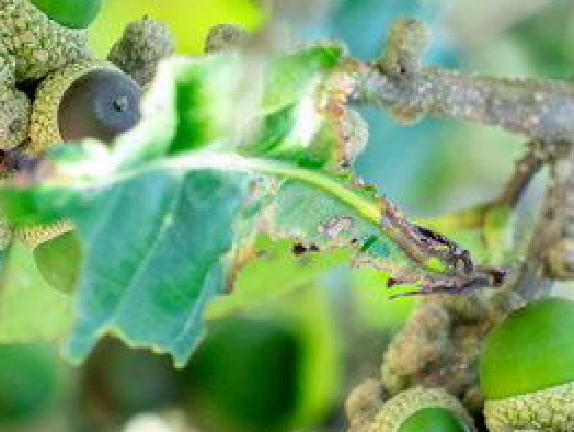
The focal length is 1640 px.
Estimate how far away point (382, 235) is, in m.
0.192
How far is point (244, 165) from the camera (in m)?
0.186
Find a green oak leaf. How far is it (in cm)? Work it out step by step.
Pixel: (217, 198)
Edge pixels: (16, 224), (498, 273)
Size in pixels = sqrt((498 - 16)^2 + (273 - 224)^2) = 484 px
Real size ≈ 5.4 cm
Distance = focal length * real size / size in pixels = 1640 * 5.4 / 484 = 18.3 cm
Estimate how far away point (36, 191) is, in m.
0.162
